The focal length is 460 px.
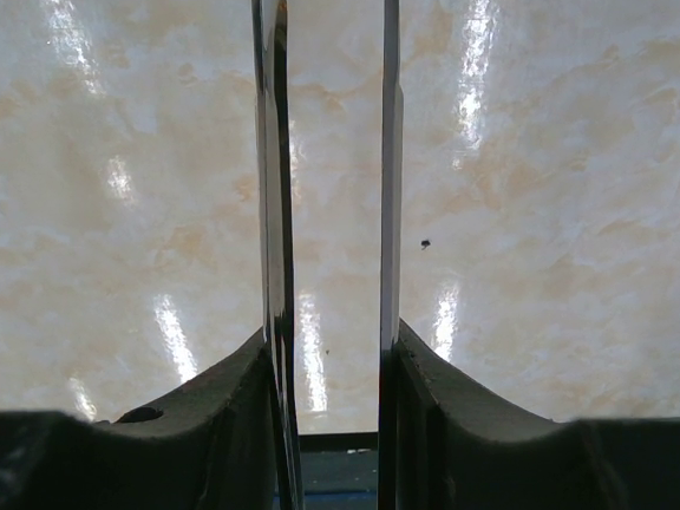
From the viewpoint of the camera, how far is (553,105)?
0.694ft

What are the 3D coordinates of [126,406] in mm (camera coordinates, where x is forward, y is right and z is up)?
(329, -152, -108)

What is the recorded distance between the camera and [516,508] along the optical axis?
0.046 meters

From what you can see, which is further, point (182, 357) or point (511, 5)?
point (182, 357)

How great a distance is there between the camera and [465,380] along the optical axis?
9.2cm

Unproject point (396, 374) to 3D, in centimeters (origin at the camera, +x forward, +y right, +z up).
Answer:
(10.9, 1.3, -2.8)

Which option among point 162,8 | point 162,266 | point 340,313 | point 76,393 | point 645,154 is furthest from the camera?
point 76,393

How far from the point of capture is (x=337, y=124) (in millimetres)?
215

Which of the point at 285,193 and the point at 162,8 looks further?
the point at 285,193

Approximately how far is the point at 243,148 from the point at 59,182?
0.095 meters

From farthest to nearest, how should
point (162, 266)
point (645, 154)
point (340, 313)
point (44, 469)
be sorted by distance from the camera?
point (340, 313)
point (162, 266)
point (645, 154)
point (44, 469)

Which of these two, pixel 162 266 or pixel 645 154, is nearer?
pixel 645 154

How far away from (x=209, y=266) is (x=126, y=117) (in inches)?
3.45

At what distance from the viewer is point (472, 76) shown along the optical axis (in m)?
0.204

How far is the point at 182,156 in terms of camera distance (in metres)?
0.223

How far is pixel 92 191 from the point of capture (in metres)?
0.233

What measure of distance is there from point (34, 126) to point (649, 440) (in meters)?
0.254

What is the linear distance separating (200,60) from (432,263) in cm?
15.6

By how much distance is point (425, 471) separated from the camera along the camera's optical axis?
7.3 cm

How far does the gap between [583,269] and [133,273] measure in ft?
0.849

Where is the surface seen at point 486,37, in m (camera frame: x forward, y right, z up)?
(0.195, 0.062, 0.092)

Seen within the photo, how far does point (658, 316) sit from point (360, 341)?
19.1 centimetres

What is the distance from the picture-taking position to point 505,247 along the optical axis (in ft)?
0.840
